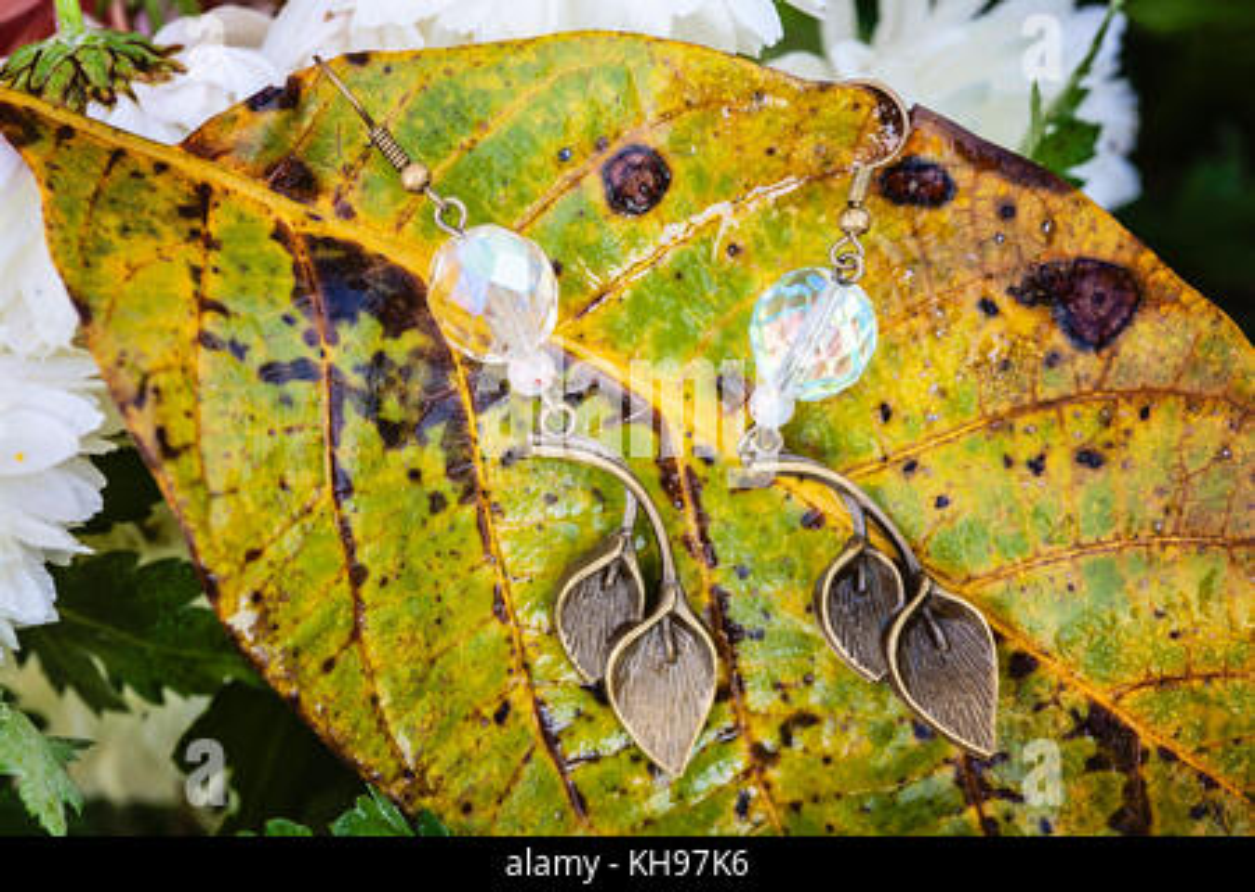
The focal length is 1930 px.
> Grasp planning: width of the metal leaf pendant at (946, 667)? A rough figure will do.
about 0.01 m
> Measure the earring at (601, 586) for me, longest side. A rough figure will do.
about 0.07 m
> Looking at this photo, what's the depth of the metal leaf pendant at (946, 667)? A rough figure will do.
about 0.16 m
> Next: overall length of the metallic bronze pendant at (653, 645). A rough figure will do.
about 0.03 m
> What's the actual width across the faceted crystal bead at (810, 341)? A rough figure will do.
about 0.01 m
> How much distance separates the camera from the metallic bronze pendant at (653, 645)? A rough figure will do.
about 0.17 m
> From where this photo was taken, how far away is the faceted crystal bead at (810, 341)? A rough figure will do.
about 0.16 m
